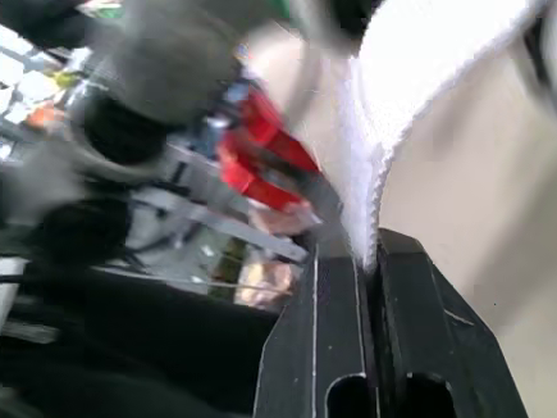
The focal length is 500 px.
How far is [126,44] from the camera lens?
219mm

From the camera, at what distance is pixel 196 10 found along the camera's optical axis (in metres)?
0.207

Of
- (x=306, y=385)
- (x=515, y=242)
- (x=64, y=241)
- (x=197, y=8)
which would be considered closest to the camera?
(x=306, y=385)

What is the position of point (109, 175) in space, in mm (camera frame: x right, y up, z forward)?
(-88, 18, 272)

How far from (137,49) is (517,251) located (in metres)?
0.172

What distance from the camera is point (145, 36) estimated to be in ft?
0.705

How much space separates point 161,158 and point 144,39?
0.074 m

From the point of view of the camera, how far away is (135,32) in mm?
215

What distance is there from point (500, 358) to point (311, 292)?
0.088ft

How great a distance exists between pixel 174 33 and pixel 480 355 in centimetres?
19.1

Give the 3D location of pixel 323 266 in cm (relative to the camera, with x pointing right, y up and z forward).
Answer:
(0.7, -0.9, 7.7)

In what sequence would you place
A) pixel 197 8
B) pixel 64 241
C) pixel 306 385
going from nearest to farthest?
pixel 306 385 < pixel 197 8 < pixel 64 241

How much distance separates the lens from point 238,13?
204 mm

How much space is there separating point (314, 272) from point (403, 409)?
0.93 inches

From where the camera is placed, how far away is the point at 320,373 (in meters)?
0.061

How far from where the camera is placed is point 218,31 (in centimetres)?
21.5

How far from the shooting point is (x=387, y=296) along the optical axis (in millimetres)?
69

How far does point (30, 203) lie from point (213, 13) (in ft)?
0.505

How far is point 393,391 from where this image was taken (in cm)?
6.1

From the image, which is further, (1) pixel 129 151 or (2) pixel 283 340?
(1) pixel 129 151

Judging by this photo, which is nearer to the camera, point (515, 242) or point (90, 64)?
point (515, 242)

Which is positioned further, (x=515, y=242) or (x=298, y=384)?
(x=515, y=242)

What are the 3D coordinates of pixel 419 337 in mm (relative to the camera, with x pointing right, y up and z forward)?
(18, -17, 63)
